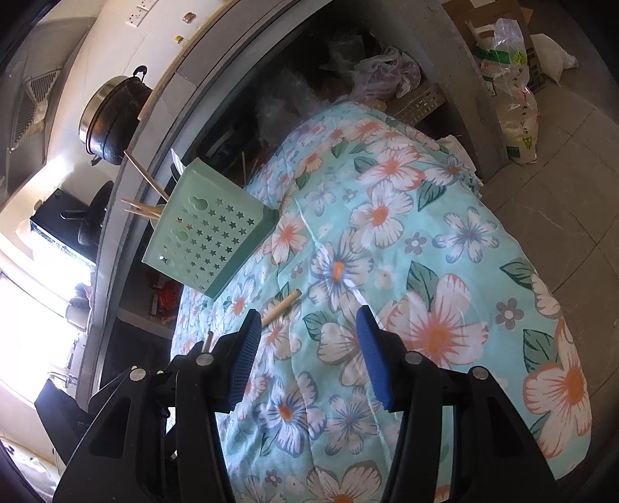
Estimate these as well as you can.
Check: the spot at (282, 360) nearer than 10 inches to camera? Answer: Yes
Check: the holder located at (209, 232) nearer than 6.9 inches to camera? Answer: No
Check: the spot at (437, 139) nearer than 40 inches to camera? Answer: Yes
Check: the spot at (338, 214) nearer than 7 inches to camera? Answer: No
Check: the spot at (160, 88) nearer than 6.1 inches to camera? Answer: No
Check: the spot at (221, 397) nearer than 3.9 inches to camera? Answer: Yes
